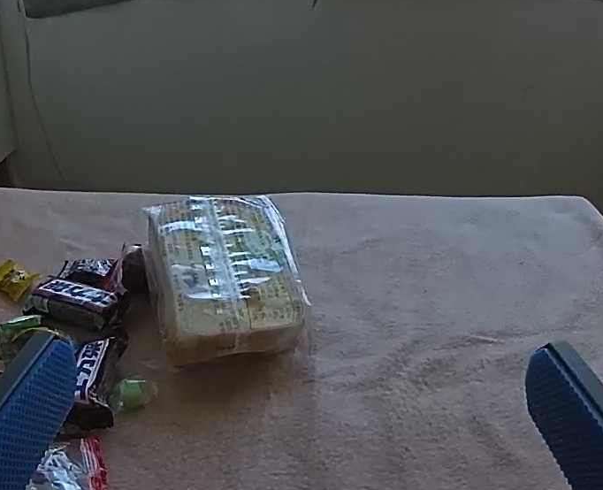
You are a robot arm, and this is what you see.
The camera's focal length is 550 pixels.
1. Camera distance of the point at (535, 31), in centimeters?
78.6 centimeters
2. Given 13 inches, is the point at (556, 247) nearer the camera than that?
no
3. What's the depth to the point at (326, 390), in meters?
0.296 meters
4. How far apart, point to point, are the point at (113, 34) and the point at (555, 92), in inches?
29.5 inches
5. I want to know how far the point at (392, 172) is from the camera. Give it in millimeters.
911 millimeters
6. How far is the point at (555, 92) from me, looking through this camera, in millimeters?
839 millimeters
